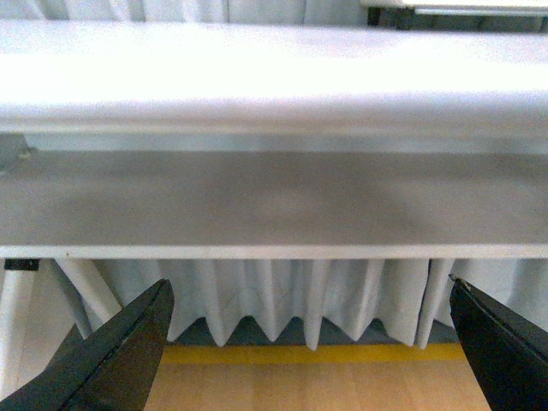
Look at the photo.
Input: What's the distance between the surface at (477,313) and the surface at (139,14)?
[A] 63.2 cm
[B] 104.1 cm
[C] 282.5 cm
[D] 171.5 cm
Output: A
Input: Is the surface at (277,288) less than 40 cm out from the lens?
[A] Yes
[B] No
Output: B
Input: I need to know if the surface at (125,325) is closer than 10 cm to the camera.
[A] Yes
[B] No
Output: A
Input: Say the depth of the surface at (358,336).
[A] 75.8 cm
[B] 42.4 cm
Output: A
